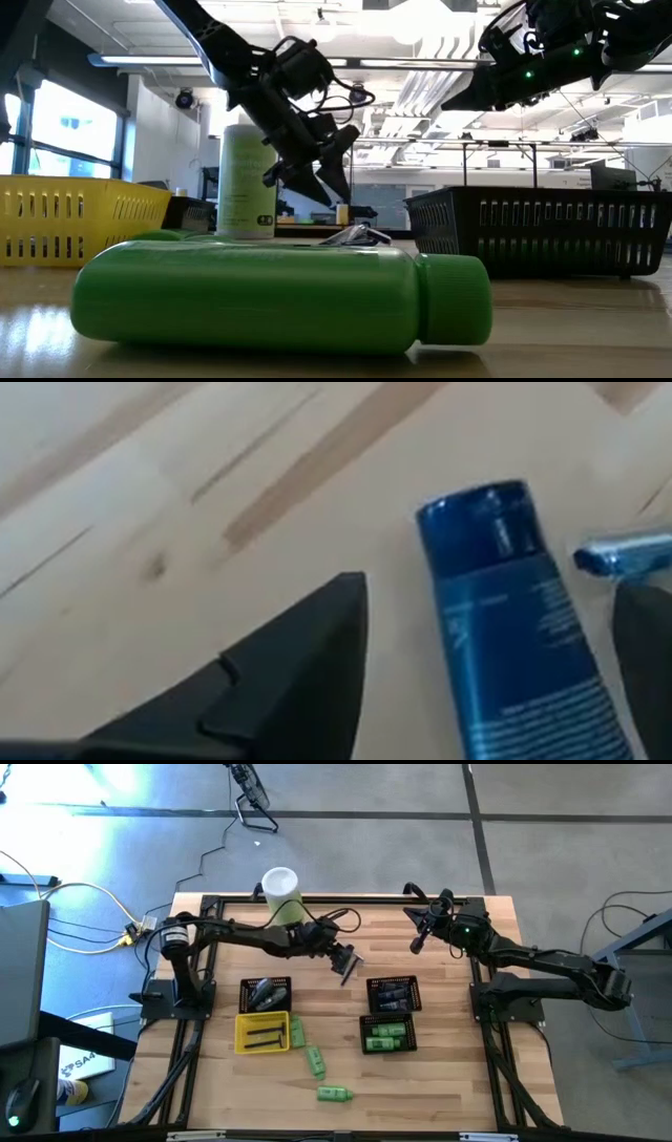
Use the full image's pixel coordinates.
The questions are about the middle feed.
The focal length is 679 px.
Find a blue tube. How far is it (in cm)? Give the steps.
Position in the image: (516, 683)
Opposite edges: (460, 723), (598, 668)
Span in the image = sqrt((598 - 460)**2 + (723 - 668)**2) = 149 px
Physical span ~ 3.4 cm
Distance = focal length * physical span / span in the image = 679 * 3.4 / 149 = 15.5 cm
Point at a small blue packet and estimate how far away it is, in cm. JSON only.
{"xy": [637, 554], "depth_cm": 17.7}
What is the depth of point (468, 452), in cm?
19.3
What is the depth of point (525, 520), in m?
0.157
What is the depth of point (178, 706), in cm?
6.5
